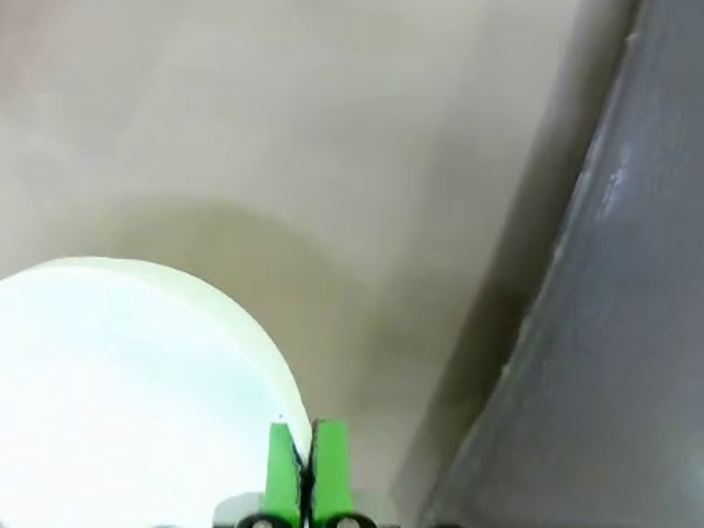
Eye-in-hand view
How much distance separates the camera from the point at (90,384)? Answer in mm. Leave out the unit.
158
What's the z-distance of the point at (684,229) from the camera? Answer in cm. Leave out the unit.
19.4
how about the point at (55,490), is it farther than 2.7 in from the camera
yep
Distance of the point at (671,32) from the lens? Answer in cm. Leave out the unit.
17.1
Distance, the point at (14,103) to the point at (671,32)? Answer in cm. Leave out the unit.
22.7
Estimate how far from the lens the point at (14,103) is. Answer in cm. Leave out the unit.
18.7
